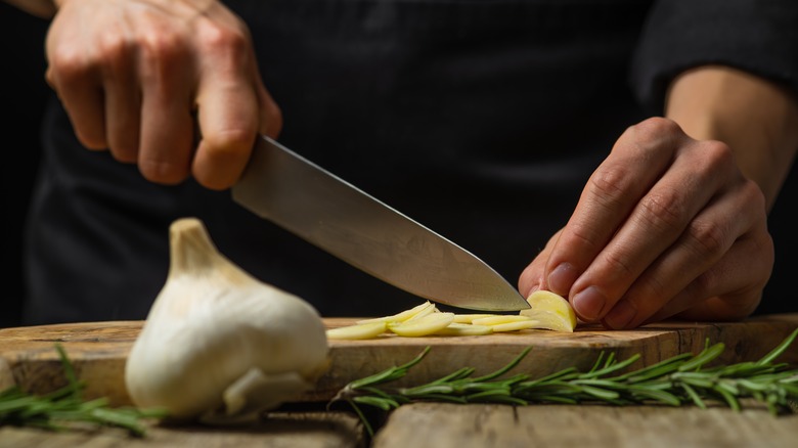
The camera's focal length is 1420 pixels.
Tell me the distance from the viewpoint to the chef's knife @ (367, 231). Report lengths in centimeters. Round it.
71 centimeters
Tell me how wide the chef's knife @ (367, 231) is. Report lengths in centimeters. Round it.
3 centimeters
